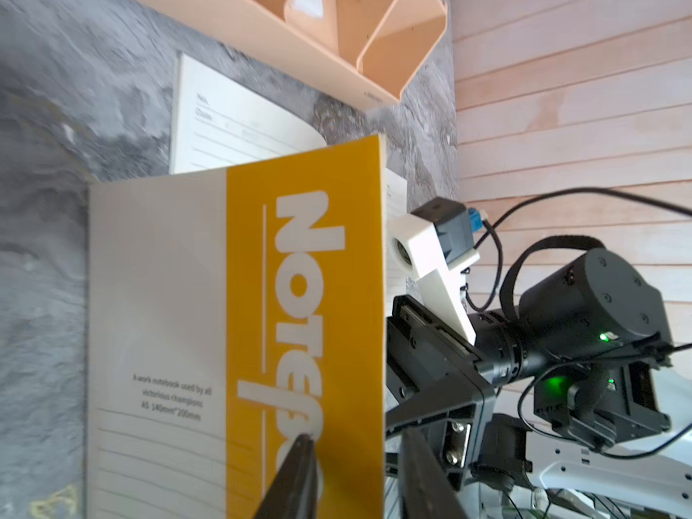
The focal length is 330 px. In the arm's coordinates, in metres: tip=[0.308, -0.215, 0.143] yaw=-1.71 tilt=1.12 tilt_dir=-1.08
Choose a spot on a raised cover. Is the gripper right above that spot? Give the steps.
Raised cover: at (202, 311)
Going straight down, the gripper lands at: (134, 382)
Error right in the picture: about -0.015 m (measured in the arm's xy plane; from this camera angle, the point appears right of the landing spot)
Error up in the picture: about 0.034 m
Picture right, in the arm's axes = (cos(yaw), sin(yaw)) = (cos(-1.71), sin(-1.71)) = (-0.139, -0.990)
Picture up, in the arm's axes = (-sin(yaw), cos(yaw)) = (0.990, -0.139)
Move = error right * picture right + error up * picture up = -0.015 * (-0.139, -0.990) + 0.034 * (0.990, -0.139) = (0.036, 0.010) m
Target = tip + move = (0.308, -0.215) + (0.036, 0.010) = (0.344, -0.205) m
Distance to move = sqrt(0.036^2 + 0.010^2) = 0.037 m
Lined up (within 0.02 m)? 0.037 >= 0.02, so no
